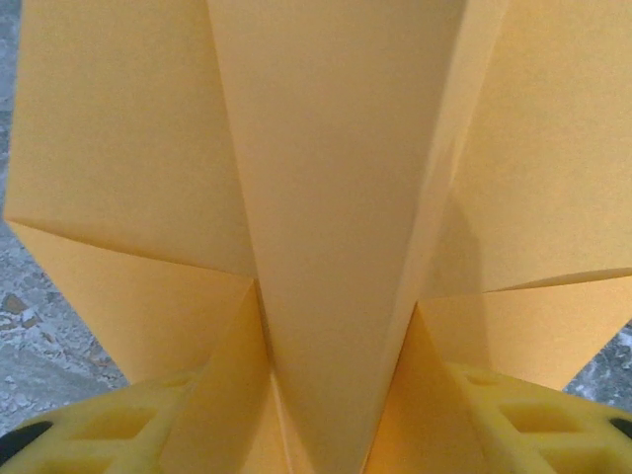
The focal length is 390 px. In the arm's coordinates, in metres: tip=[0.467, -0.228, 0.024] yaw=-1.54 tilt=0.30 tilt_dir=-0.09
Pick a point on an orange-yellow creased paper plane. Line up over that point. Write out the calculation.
Orange-yellow creased paper plane: at (244, 195)
Where the gripper would land: (326, 383)
Gap right in the image ≈ -0.016 m
Gap up in the image ≈ 0.046 m
Image right, in the arm's axes = (cos(yaw), sin(yaw)) = (cos(-1.54), sin(-1.54)) = (0.031, -1.000)
Image up, in the arm's axes = (-sin(yaw), cos(yaw)) = (1.000, 0.031)
Move = gap right × image right + gap up × image up = -0.016 × (0.031, -1.000) + 0.046 × (1.000, 0.031) = (0.046, 0.017) m
Target = tip + move = (0.467, -0.228) + (0.046, 0.017) = (0.513, -0.211) m
Length of the move = √(0.046² + 0.017²) = 0.049 m
Lined up already (within 0.02 m)? 0.049 ≥ 0.02, so no
